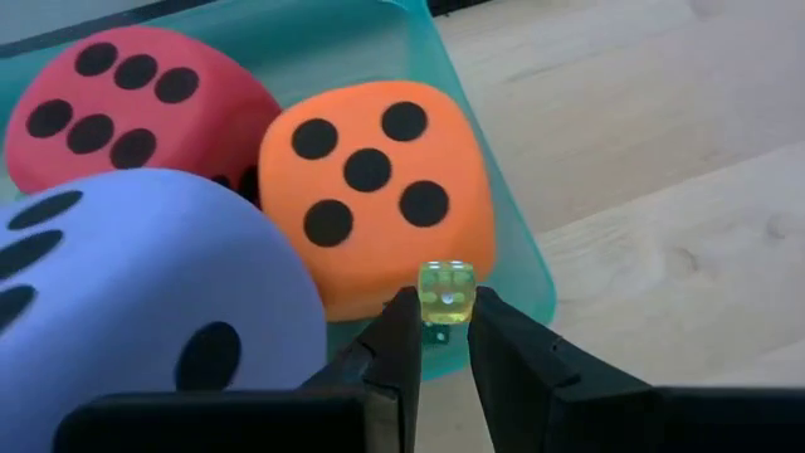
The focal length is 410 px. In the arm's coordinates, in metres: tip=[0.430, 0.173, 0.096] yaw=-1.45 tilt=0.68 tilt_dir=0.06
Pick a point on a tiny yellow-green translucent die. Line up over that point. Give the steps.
Tiny yellow-green translucent die: pixel (445, 288)
Going straight down, the gripper lands at: (443, 301)
Gap right in the image: about 0.000 m
Gap up in the image: about 0.002 m
Image right, in the arm's axes = (cos(yaw), sin(yaw)) = (cos(-1.45), sin(-1.45)) = (0.121, -0.993)
Image up, in the arm's axes = (-sin(yaw), cos(yaw)) = (0.993, 0.121)
Move = gap right * image right + gap up * image up = 0.000 * (0.121, -0.993) + 0.002 * (0.993, 0.121) = (0.002, 0.000) m
New position = tip + move = (0.430, 0.173) + (0.002, 0.000) = (0.432, 0.173) m
Length of the move = sqrt(0.002^2 + 0.000^2) = 0.002 m
Lined up to begin with (within 0.02 m)? 0.002 < 0.02, so yes
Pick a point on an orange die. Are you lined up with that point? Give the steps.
Orange die: pixel (376, 183)
Going straight down, the gripper lands at: (443, 301)
Gap right in the image: about -0.019 m
Gap up in the image: about 0.043 m
Image right, in the arm's axes = (cos(yaw), sin(yaw)) = (cos(-1.45), sin(-1.45)) = (0.121, -0.993)
Image up, in the arm's axes = (-sin(yaw), cos(yaw)) = (0.993, 0.121)
Move = gap right * image right + gap up * image up = -0.019 * (0.121, -0.993) + 0.043 * (0.993, 0.121) = (0.040, 0.024) m
New position = tip + move = (0.430, 0.173) + (0.040, 0.024) = (0.470, 0.197) m
Length of the move = sqrt(0.040^2 + 0.024^2) = 0.047 m
Lined up (within 0.02 m)? 0.047 >= 0.02, so no
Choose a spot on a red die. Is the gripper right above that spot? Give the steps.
Red die: pixel (113, 107)
Going straight down, the gripper lands at: (443, 301)
Gap right in the image: about -0.114 m
Gap up in the image: about 0.071 m
Image right, in the arm's axes = (cos(yaw), sin(yaw)) = (cos(-1.45), sin(-1.45)) = (0.121, -0.993)
Image up, in the arm's axes = (-sin(yaw), cos(yaw)) = (0.993, 0.121)
Move = gap right * image right + gap up * image up = -0.114 * (0.121, -0.993) + 0.071 * (0.993, 0.121) = (0.057, 0.122) m
New position = tip + move = (0.430, 0.173) + (0.057, 0.122) = (0.487, 0.295) m
Length of the move = sqrt(0.057^2 + 0.122^2) = 0.135 m
Lined up (within 0.02 m)? 0.135 >= 0.02, so no
